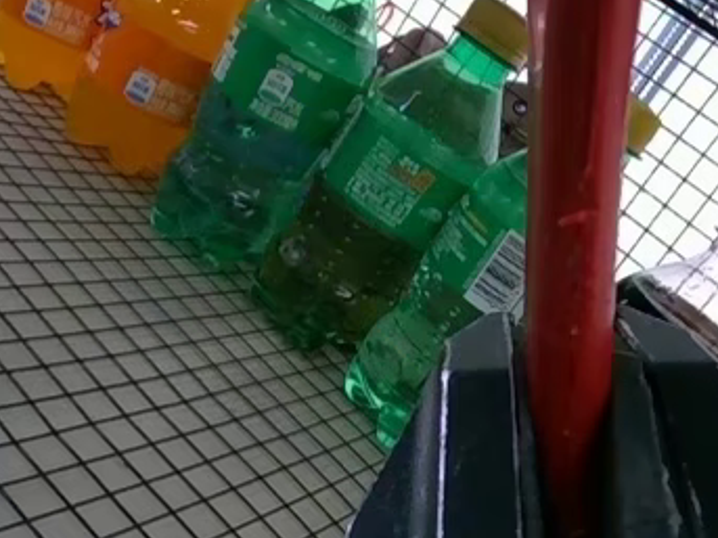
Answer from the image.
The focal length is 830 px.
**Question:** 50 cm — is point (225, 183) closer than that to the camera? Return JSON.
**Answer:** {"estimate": true}

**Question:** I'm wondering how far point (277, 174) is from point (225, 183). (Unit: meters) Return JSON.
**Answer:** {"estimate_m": 0.02}

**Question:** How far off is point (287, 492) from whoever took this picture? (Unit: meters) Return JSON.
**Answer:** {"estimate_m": 0.28}

